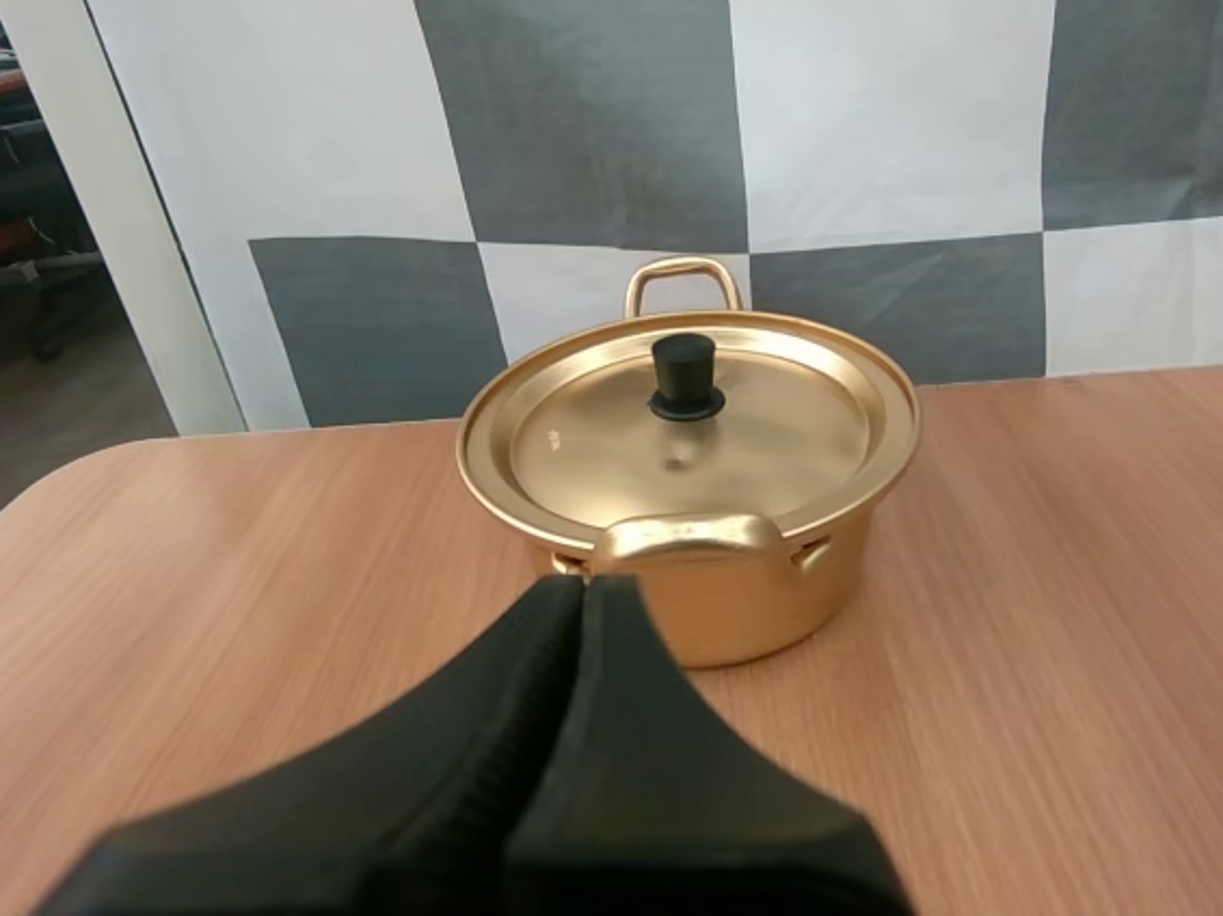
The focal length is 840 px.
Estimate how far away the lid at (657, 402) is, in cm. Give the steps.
Real span: about 16.9 cm
Edges: (464, 416), (910, 384)
Apparent span = sqrt((910 - 464)^2 + (416 - 384)^2) = 447 px
Depth = focal length * real span / apparent span = 840 * 16.9 / 447 = 31.8 cm
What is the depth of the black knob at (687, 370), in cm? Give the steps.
Real span: about 3.1 cm
Edges: (687, 333), (687, 420)
Apparent span = 420 - 333 = 87 px
Depth = focal length * real span / apparent span = 840 * 3.1 / 87 = 29.9 cm
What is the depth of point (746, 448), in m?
0.292
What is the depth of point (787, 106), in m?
0.434
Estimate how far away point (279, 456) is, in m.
0.449
